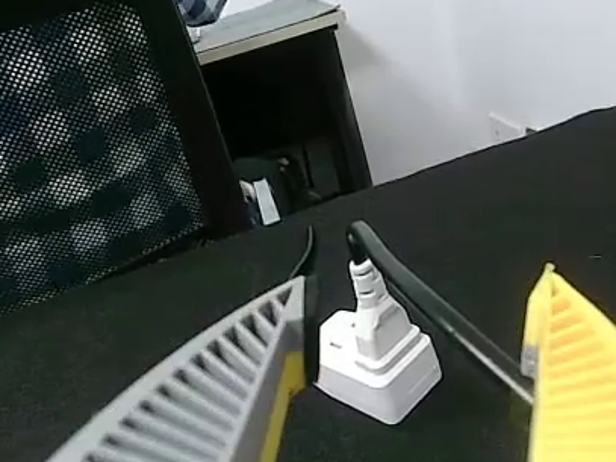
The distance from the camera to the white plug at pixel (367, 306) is 0.22 meters.
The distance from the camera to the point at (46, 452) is 0.28 meters.
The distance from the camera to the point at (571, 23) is 1.17 meters.
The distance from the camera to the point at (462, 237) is 0.33 meters.
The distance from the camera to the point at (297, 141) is 1.58 meters.
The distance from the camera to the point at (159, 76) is 0.53 meters.
